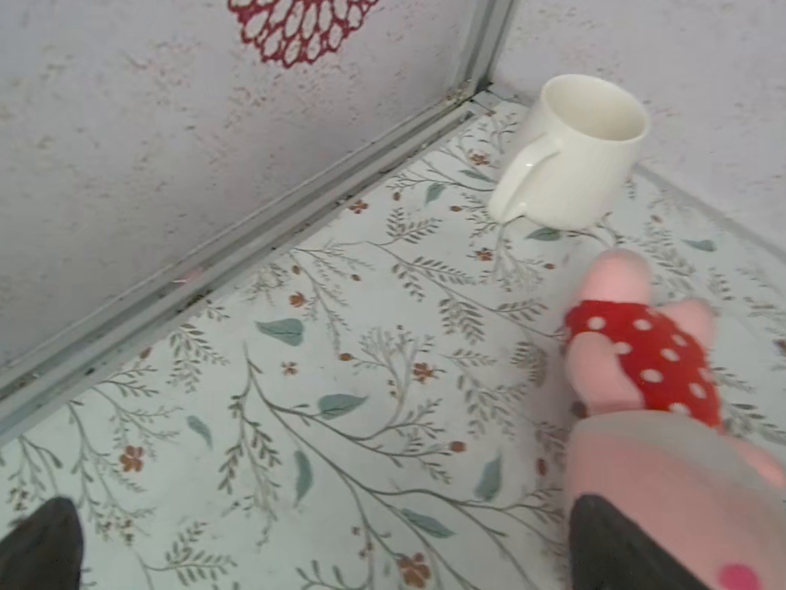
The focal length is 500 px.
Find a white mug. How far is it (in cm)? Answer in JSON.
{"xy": [586, 169], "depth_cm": 36.7}
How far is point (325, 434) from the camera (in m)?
0.297
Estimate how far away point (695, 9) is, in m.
0.419
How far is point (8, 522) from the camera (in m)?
0.257
